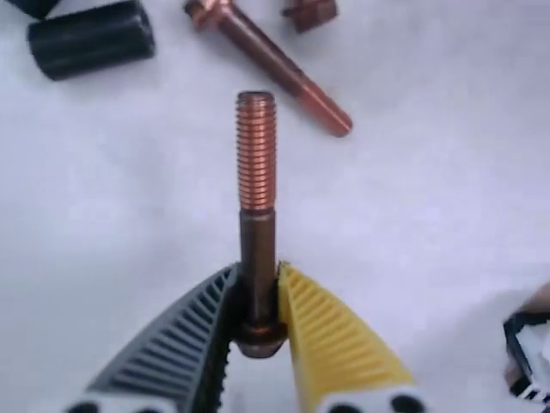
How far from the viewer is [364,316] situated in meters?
0.215

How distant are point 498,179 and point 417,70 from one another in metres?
0.070

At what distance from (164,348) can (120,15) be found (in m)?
0.105

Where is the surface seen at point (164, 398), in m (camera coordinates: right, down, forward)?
(-0.022, 0.037, 0.076)

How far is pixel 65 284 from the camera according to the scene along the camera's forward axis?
0.590 feet

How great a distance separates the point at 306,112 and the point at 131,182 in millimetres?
78

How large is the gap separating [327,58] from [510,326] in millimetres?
186

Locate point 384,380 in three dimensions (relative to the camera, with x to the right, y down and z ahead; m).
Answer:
(0.023, 0.036, 0.083)

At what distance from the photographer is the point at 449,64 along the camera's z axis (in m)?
0.154

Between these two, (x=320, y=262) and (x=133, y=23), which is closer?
(x=133, y=23)

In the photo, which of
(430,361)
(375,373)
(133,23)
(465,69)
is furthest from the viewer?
(430,361)

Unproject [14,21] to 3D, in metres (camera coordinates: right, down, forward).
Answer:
(-0.088, -0.063, 0.130)

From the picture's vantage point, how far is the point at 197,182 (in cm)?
16.7

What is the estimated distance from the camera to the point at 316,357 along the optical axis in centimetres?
9.0

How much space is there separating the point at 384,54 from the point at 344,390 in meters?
0.122

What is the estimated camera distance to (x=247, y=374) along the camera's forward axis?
0.225 m

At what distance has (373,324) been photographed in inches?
8.59

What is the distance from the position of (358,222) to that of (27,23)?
0.153 m

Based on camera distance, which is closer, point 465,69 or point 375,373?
point 375,373

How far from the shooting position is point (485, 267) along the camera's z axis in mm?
207

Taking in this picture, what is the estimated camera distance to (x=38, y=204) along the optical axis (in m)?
0.160

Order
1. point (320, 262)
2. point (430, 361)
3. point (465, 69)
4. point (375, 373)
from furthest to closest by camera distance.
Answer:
point (430, 361) > point (320, 262) > point (465, 69) > point (375, 373)

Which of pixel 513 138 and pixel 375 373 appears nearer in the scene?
pixel 375 373
